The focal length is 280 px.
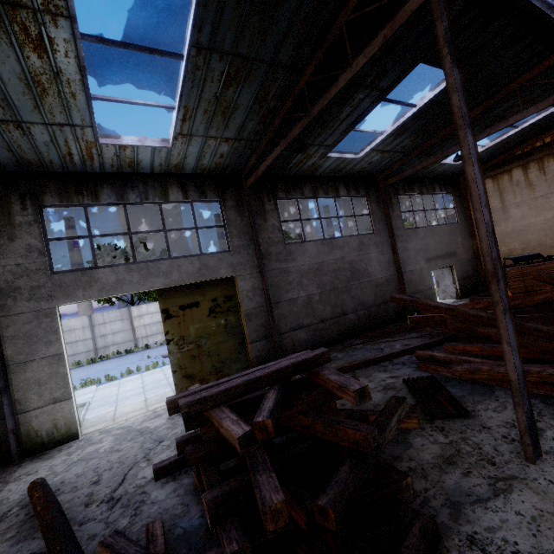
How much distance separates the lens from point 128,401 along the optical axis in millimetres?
10758

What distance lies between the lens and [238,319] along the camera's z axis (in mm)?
10781

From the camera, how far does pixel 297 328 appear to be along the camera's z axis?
38.4 ft

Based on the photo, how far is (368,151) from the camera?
39.6 feet

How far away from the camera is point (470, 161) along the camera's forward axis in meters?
4.10

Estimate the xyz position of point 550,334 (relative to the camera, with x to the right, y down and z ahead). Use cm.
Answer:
(599, 126, 608)

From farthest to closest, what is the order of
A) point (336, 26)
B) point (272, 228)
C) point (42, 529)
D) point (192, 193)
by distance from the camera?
point (272, 228) > point (192, 193) > point (336, 26) > point (42, 529)

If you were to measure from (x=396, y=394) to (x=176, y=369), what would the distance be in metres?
6.97

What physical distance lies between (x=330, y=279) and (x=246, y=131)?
7.11 meters

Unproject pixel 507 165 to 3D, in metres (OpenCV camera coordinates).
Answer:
(13.74, -6.63, 16.50)

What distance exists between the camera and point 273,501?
2.73m

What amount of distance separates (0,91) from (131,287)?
5.39 m

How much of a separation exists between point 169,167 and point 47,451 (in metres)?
9.17

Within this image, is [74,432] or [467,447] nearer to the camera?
[467,447]

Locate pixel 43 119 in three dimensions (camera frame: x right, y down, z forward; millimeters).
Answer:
(-5497, -3702, 6527)

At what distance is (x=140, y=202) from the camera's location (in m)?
9.45

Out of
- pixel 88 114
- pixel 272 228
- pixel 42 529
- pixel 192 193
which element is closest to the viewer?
pixel 42 529

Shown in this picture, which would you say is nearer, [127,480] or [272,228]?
[127,480]

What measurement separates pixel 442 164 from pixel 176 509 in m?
18.8

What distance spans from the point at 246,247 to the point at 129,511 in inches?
325

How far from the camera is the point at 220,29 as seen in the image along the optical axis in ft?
18.1

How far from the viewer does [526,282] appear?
10766 millimetres

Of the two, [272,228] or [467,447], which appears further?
[272,228]
